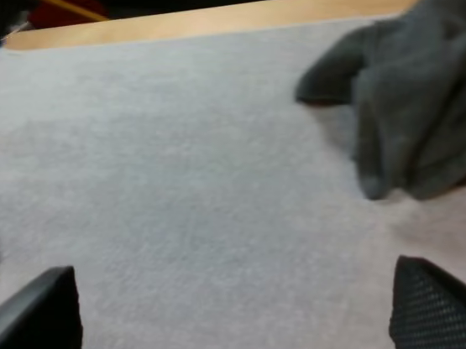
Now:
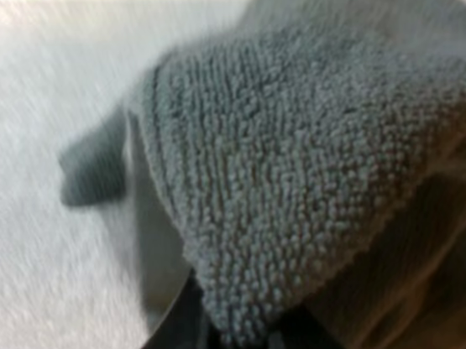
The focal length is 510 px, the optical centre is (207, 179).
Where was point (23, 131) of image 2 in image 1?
[275, 91]
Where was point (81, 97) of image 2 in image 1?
hidden
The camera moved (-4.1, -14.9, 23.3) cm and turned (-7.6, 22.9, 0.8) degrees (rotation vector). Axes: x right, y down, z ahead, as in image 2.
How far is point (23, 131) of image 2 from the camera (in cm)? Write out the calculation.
Same point in image 1: (275, 91)
Lens distortion: small
Without the rotation = (275, 91) rotated by (7.6, -22.9, -0.8) degrees = (64, 15)
Disparity in y = 15 − 131 = -116 px
Pixels from centre = 15 − 179 = -164 px
Depth = (focal length × move down − pixels from centre × move ahead) / disparity = (510 × (-14.9) − (-164) × 23.3) / (-116) = (-7599 − (-3821.2)) / (-116) = -3777.8 / (-116) = 32.6 cm
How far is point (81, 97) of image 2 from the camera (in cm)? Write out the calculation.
Same point in image 1: hidden, so can't triangulate
Estimated depth ≈ 33.2 cm
